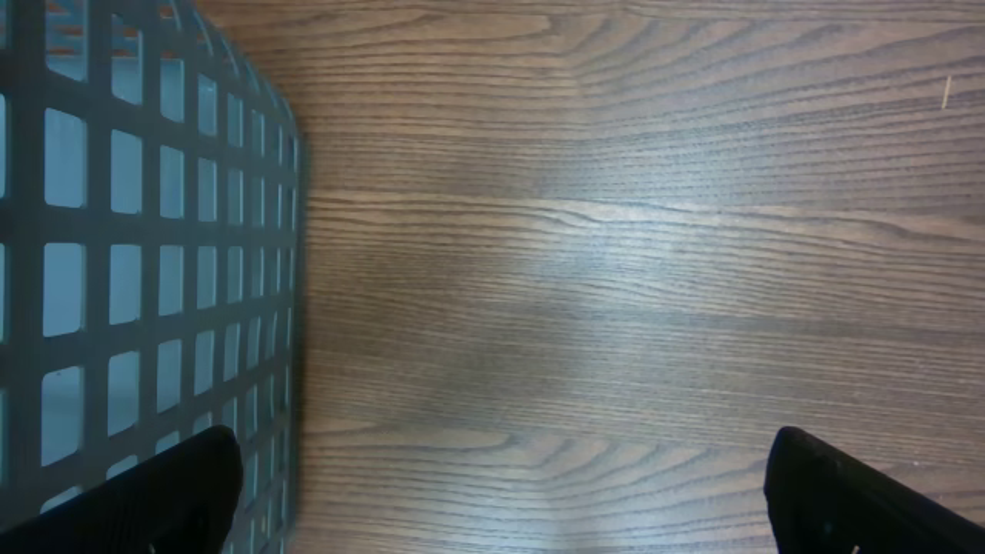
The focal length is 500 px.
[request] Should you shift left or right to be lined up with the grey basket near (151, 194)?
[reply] left
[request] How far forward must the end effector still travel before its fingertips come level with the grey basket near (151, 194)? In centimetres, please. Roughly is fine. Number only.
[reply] 11
